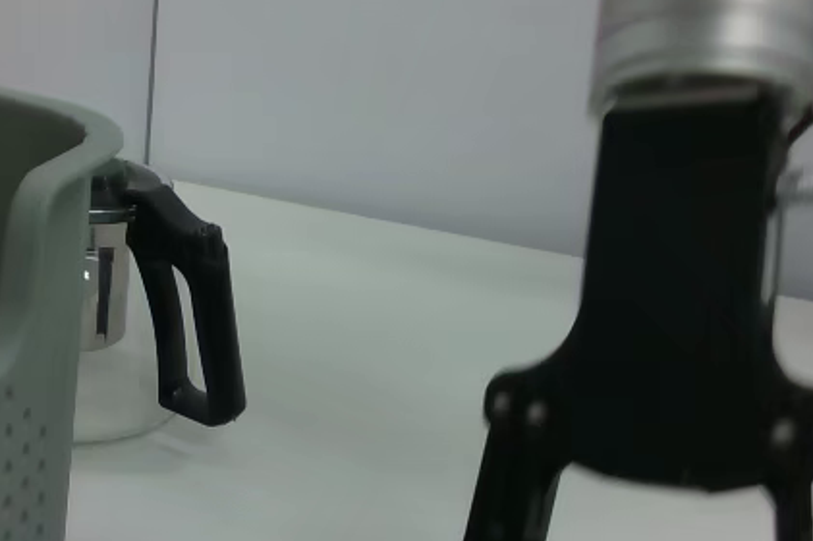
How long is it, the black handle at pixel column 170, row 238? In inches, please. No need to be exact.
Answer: 4 inches
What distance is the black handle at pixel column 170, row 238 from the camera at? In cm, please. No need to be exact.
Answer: 50 centimetres
